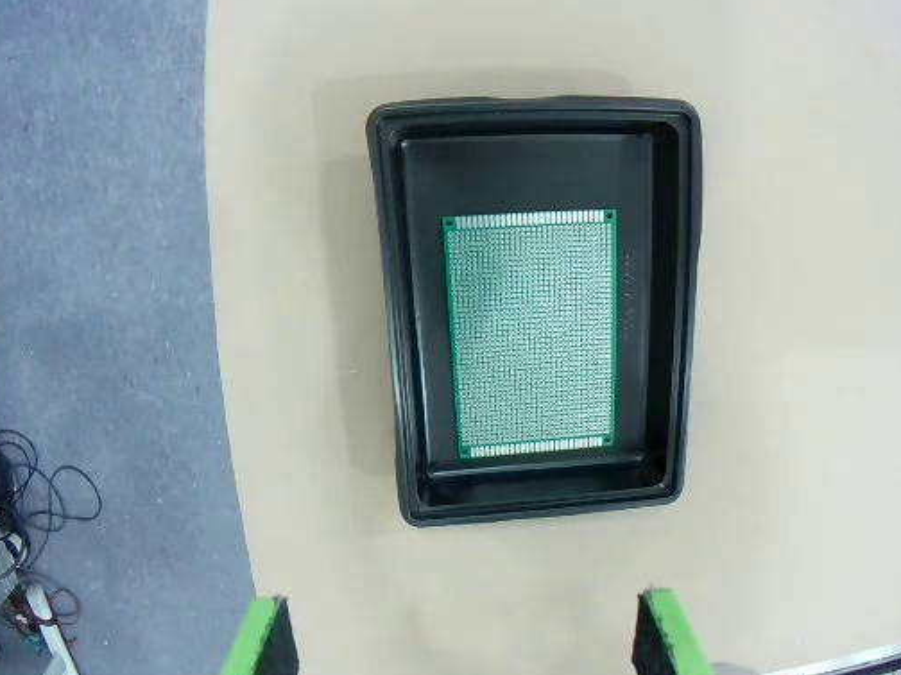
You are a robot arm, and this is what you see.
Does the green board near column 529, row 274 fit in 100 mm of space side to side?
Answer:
Yes
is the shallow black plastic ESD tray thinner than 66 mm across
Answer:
No
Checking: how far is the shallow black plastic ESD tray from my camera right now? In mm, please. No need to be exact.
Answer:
About 267 mm
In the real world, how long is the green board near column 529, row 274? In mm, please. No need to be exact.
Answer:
About 118 mm
